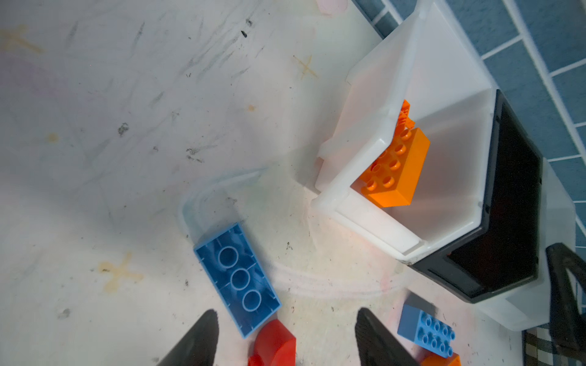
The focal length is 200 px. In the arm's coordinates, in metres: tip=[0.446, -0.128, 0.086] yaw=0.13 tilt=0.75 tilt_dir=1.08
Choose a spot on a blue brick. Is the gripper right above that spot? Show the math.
Blue brick: at (238, 278)
Where the gripper would land: (251, 284)
Gap right in the picture ≈ -0.008 m
Gap up in the picture ≈ 0.003 m
Picture right, in the arm's axes = (cos(yaw), sin(yaw)) = (cos(0.13), sin(0.13)) = (0.992, 0.130)
Picture up, in the arm's axes = (-sin(yaw), cos(yaw)) = (-0.130, 0.992)
Move = gap right · picture right + gap up · picture up = -0.008 · (0.992, 0.130) + 0.003 · (-0.130, 0.992) = (-0.008, 0.002) m
Goal = tip + move = (0.446, -0.128) + (-0.008, 0.002) = (0.438, -0.126) m
Distance to move = √((-0.008)² + 0.002²) = 0.008 m
Lined up (within 0.02 m)? 0.008 < 0.02, so yes
